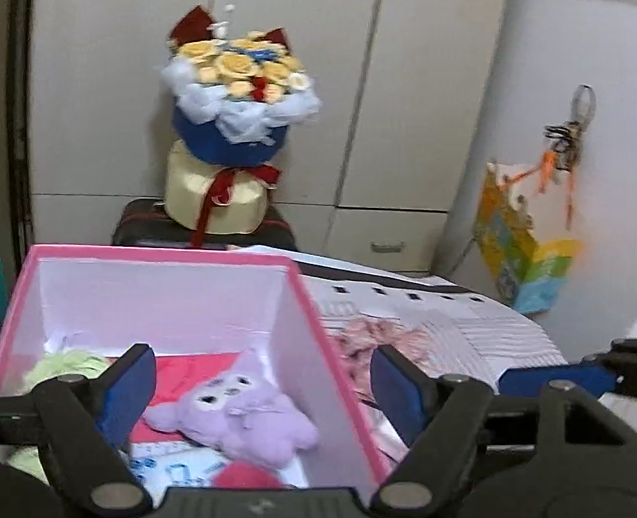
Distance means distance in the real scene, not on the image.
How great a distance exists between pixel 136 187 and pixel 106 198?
7.3 cm

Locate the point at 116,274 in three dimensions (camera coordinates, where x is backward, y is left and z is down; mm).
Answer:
(-359, 156, 13)

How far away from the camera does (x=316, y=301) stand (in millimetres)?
562

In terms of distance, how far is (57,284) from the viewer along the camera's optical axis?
0.35 m

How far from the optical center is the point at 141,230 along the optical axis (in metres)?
0.89

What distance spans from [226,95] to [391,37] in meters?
0.50

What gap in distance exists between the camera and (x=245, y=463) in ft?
0.94

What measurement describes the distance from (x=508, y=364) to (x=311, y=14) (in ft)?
2.56

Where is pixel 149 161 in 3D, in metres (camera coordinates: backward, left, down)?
(-0.993, 0.360, -0.209)

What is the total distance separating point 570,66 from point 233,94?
0.73 metres

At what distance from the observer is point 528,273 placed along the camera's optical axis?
87.7 cm

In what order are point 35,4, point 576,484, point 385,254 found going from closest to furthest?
point 576,484, point 35,4, point 385,254

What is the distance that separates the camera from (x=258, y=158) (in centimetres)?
82.2

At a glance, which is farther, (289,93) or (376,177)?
(376,177)

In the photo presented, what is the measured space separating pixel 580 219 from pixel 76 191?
1.06m

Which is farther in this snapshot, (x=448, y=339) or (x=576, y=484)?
(x=448, y=339)

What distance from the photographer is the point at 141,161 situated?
98.7cm

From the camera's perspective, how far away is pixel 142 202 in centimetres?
98.2

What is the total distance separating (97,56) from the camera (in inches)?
33.16

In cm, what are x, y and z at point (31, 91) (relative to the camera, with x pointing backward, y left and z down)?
(-82.7, 57.0, -33.7)

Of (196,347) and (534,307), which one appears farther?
(534,307)

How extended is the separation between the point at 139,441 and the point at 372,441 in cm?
17.8

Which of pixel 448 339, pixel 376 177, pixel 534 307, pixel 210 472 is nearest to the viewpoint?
pixel 210 472
